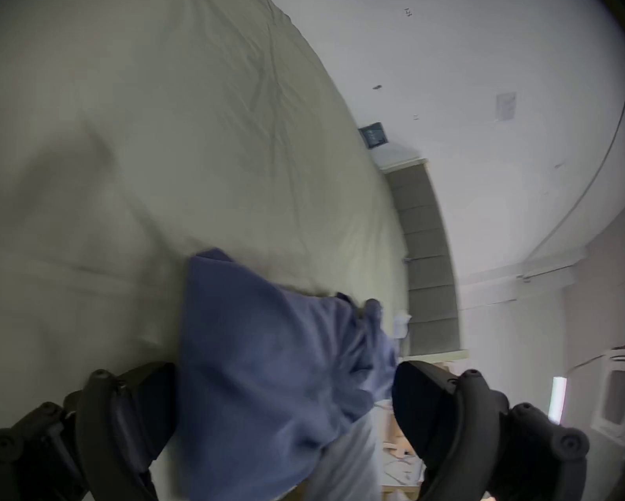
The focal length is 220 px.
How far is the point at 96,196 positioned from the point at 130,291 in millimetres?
52

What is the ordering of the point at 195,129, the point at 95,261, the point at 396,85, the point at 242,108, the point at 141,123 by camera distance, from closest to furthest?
the point at 95,261
the point at 141,123
the point at 195,129
the point at 242,108
the point at 396,85

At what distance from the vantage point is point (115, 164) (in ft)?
0.269

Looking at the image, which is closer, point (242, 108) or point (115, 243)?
point (115, 243)

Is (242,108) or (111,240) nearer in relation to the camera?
(111,240)

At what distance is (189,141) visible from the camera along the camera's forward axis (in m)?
0.134

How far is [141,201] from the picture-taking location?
0.098 meters

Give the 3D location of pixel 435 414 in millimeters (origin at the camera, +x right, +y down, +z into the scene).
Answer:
(44, 55, 56)

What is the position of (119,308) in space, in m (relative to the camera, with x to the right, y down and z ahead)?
(-0.091, 0.027, 0.077)

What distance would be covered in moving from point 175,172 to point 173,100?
63mm

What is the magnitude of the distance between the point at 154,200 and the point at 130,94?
0.075 metres

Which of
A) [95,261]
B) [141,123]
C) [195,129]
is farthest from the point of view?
[195,129]

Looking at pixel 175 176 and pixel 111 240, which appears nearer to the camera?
pixel 111 240

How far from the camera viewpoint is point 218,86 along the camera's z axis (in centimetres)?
17.0

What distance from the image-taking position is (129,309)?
3.24 inches

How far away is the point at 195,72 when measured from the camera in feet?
0.457

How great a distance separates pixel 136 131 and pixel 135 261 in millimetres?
80

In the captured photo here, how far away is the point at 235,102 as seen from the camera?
19.3cm

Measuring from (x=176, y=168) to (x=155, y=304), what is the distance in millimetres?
87

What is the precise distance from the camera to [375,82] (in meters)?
0.923

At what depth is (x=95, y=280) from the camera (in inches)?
2.70

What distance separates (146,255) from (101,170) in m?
0.054

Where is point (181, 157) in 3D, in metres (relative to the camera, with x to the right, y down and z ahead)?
(-0.088, -0.065, 0.127)
